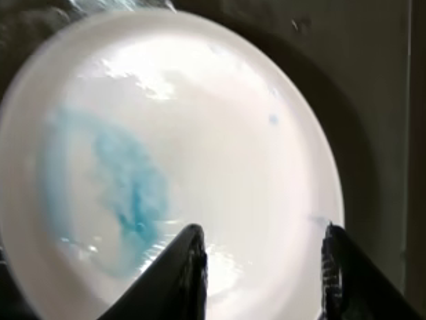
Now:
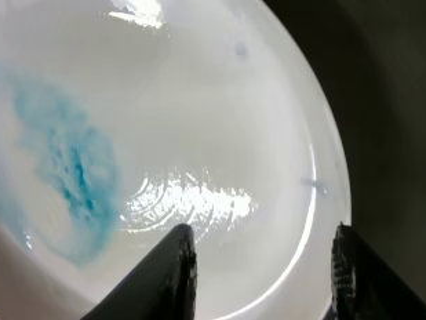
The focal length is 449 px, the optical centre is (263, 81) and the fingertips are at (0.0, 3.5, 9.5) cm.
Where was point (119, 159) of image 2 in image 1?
[170, 193]
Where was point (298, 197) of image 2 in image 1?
[304, 230]
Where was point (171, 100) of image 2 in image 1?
[216, 150]
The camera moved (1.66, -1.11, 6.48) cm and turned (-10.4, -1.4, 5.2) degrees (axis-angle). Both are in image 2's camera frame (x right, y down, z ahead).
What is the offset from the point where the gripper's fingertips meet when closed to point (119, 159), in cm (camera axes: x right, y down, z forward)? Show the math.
In image 1: (170, 193)
Lens distortion: small
With the camera's turn undone = (170, 193) rotated by (10.4, 1.4, -5.2) degrees = (190, 116)
Disparity in x = 190 - 119 = 71 px
Pixels from centre = 190 - 263 = -73 px
Depth = (focal length × move right - pixels from centre × move ahead) / disparity = (449 × 1.66 - (-73) × 6.48) / 71 = (745.34 - (-473.04)) / 71 = 1218.38 / 71 = 17.2 cm
Right of the camera = (x - centre x) × depth / focal length = (119 - 263) × 17.2 / 449 = -5.5 cm
Down from the camera = (y - centre y) × depth / focal length = (159 - 81) × 17.2 / 449 = 3.0 cm
From the fingertips = (right, down, depth) - fingertips = (-5.5, 3.0, 17.2) - (0.0, 3.5, 9.5) = (-5.5, -0.5, 7.7) cm
Would closing now pinch that exact spot? no
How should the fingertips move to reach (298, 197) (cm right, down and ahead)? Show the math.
In image 1: (304, 230)
Lens distortion: small
With the camera's turn undone = (304, 230) rotated by (10.4, 1.4, -5.2) degrees = (322, 140)
Disparity in y = 140 - 197 = -57 px
Pixels from centre = 140 - 81 = 59 px
Depth = (focal length × move down - pixels from centre × move ahead) / disparity = (449 × (-1.11) - 59 × 6.48) / (-57) = (-498.39 - 382.32) / (-57) = -880.71 / (-57) = 15.5 cm
Right of the camera = (x - centre x) × depth / focal length = (298 - 263) × 15.5 / 449 = 1.2 cm
Down from the camera = (y - centre y) × depth / focal length = (197 - 81) × 15.5 / 449 = 4.0 cm
From the fingertips = (right, down, depth) - fingertips = (1.2, 4.0, 15.5) - (0.0, 3.5, 9.5) = (1.2, 0.5, 6.0) cm
Would closing now pinch that exact spot? no
